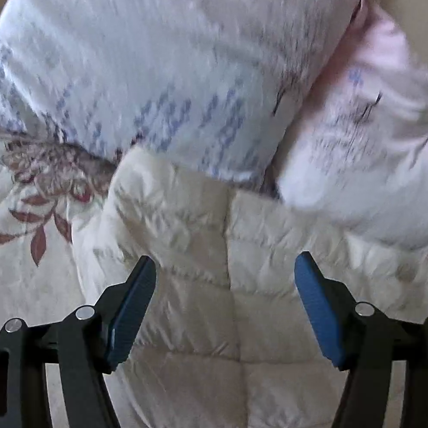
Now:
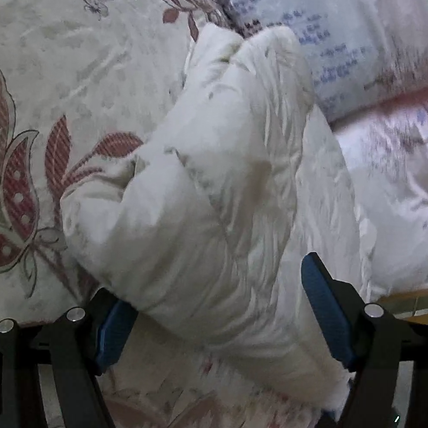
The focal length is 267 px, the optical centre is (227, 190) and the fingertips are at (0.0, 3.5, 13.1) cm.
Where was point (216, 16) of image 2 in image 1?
[80, 184]
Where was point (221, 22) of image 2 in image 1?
[89, 183]
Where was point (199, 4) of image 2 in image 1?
[55, 194]
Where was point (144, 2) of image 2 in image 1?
[9, 264]
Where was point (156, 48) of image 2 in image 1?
[47, 305]
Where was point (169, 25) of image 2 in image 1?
[43, 260]
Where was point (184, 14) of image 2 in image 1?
[49, 223]
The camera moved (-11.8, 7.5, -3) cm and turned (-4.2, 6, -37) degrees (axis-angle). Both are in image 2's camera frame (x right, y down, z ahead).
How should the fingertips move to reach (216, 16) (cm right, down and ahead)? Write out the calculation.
Match in image 1: (80, 184)
Lens distortion: too large to triangulate
Estimated depth ≈ 24.9 cm
Right of the camera ≈ -1.2 cm
Down from the camera ≈ -19.3 cm
From the fingertips = (right, down, depth) − fingertips = (-1.2, -19.3, 24.9) − (0.0, 3.5, 13.1) = (-1.2, -22.8, 11.8) cm
Is that point where the fingertips would close? no
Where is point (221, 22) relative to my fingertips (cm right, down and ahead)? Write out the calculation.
Match in image 1: (89, 183)
Lens distortion: too large to triangulate
Estimated depth ≈ 25.6 cm
Right of the camera ≈ -0.6 cm
Down from the camera ≈ -18.8 cm
From the fingertips = (right, down, depth) − fingertips = (-0.6, -18.8, 25.6) − (0.0, 3.5, 13.1) = (-0.6, -22.3, 12.5) cm
Is that point where the fingertips would close? no
